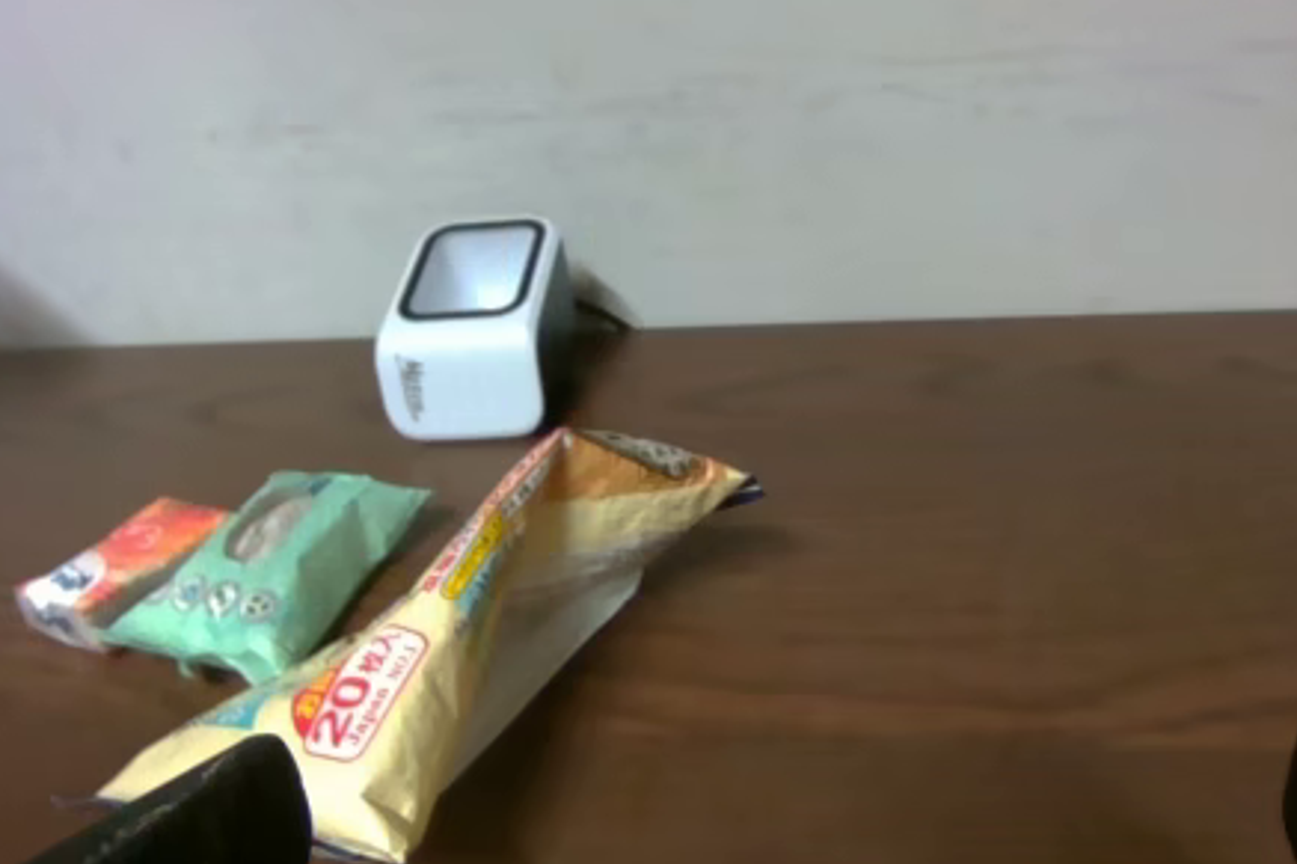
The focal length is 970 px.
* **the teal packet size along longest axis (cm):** 10
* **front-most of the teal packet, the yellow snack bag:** yellow snack bag
